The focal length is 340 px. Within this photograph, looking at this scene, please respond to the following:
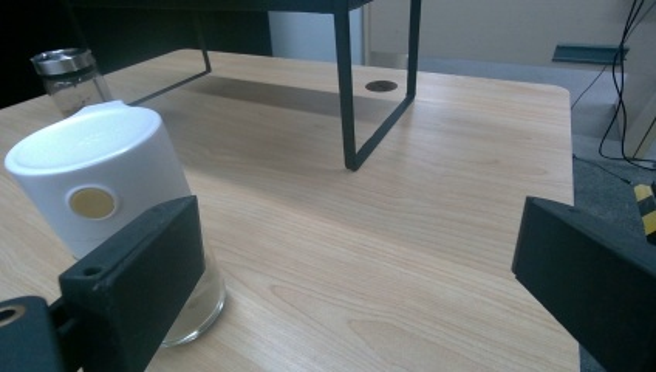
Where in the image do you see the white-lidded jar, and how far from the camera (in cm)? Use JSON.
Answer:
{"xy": [101, 186], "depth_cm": 14.5}

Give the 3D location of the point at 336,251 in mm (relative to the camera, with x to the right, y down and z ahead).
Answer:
(8, 58, 296)

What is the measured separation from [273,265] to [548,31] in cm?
157.0

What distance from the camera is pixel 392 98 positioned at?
1.923 feet

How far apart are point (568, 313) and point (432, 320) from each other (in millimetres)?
175

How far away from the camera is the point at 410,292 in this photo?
0.839 feet

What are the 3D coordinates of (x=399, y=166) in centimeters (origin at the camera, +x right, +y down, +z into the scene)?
(8.7, -2.3, 40.3)

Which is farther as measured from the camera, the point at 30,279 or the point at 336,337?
the point at 30,279

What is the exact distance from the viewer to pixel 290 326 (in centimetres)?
23.9

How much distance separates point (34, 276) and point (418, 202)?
35.9 centimetres

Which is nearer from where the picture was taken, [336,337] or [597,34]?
[336,337]

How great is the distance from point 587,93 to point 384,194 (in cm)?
168.6

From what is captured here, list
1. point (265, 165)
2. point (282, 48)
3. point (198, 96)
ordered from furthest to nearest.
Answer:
point (282, 48) → point (198, 96) → point (265, 165)

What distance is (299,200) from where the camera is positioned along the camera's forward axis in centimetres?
36.0

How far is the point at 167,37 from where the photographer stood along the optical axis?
119.6 centimetres

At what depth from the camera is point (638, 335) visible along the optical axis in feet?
0.20

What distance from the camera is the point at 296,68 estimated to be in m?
0.78

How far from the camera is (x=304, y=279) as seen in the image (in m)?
0.27
